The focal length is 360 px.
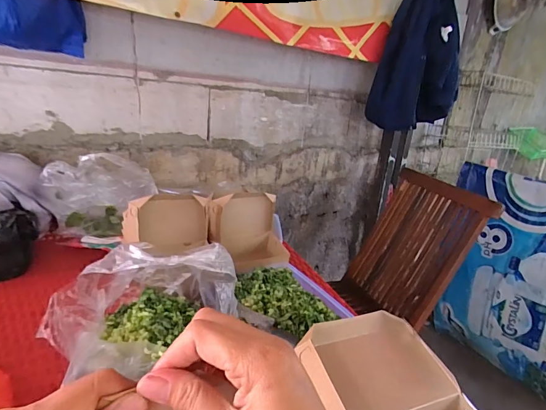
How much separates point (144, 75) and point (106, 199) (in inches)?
19.34

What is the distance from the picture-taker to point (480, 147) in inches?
73.03

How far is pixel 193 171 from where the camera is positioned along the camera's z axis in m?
1.288

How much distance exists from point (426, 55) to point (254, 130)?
0.647m

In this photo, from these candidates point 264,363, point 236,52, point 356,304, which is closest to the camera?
point 264,363

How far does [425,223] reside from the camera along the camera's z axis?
3.991 feet

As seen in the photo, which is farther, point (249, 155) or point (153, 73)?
point (249, 155)

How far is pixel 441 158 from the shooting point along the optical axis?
1.741m

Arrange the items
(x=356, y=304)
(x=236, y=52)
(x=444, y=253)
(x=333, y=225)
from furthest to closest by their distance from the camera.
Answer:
(x=333, y=225), (x=356, y=304), (x=236, y=52), (x=444, y=253)

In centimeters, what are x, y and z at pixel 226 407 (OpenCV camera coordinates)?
(-2.3, 10.3, 18.2)

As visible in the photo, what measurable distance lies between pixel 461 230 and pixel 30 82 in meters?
1.287

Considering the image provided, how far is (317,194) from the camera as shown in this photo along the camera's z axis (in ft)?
5.118

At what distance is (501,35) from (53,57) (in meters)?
1.730

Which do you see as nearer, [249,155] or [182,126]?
[182,126]

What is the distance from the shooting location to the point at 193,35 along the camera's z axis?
115.4 cm

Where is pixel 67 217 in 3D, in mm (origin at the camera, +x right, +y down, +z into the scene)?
(-437, 30, 834)

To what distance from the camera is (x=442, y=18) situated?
45.69 inches

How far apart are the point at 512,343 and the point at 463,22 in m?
1.407

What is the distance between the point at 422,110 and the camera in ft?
4.237

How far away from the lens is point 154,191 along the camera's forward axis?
0.914 meters

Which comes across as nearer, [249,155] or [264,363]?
[264,363]

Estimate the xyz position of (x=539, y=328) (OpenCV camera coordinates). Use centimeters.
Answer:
(107.6, 49.9, 132.6)

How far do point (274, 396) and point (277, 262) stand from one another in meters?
0.586
